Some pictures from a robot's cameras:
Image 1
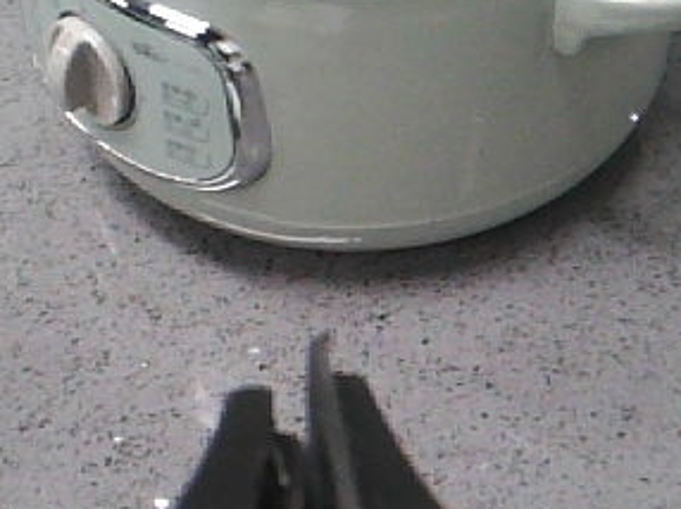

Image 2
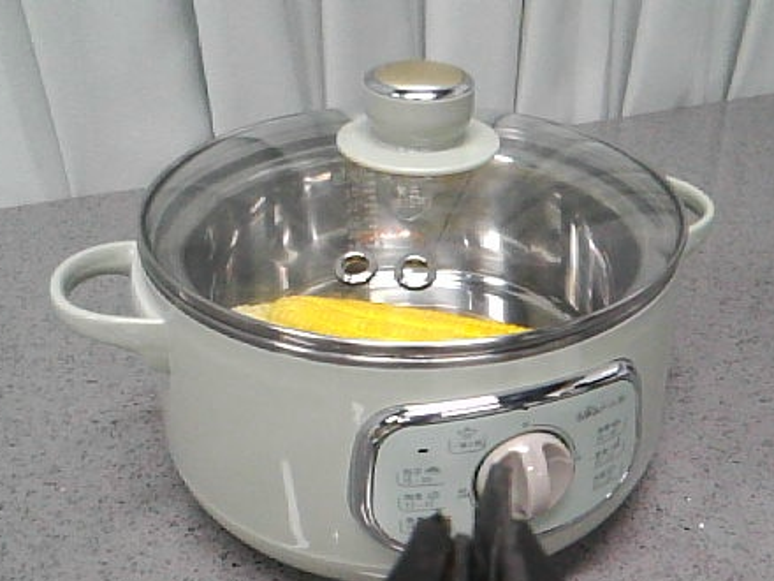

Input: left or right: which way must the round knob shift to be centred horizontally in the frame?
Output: left
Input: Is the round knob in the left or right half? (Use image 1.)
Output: left
